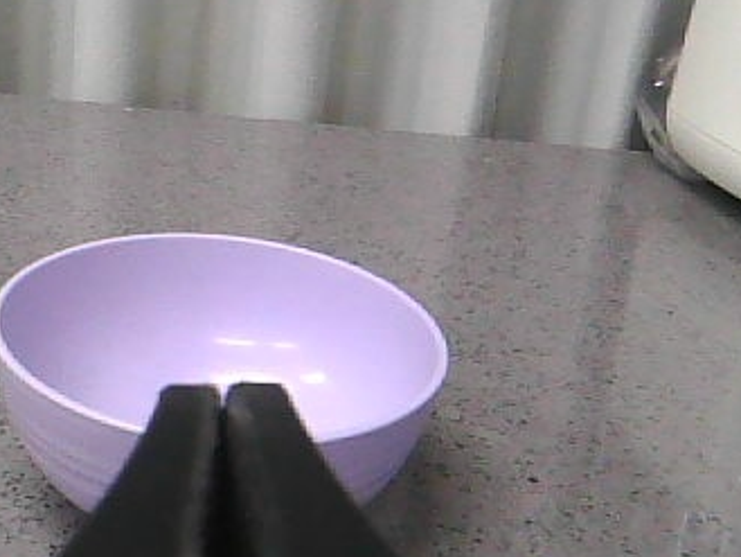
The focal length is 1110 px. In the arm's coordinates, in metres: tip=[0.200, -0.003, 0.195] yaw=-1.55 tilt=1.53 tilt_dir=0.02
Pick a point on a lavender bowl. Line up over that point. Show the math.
Lavender bowl: pixel (109, 321)
Where the gripper would land: below the image
Error right in the image ≈ -0.025 m
Error up in the image ≈ 0.227 m
Image right, in the arm's axes = (cos(yaw), sin(yaw)) = (cos(-1.55), sin(-1.55)) = (0.021, -1.000)
Image up, in the arm's axes = (-sin(yaw), cos(yaw)) = (1.000, 0.021)
Move = error right × image right + error up × image up = -0.025 × (0.021, -1.000) + 0.227 × (1.000, 0.021) = (0.226, 0.030) m
Goal = tip + move = (0.200, -0.003) + (0.226, 0.030) = (0.426, 0.027) m
Length of the move = √(0.226² + 0.030²) = 0.228 m
Lined up to begin with (within 0.02 m)? 0.228 ≥ 0.02, so no
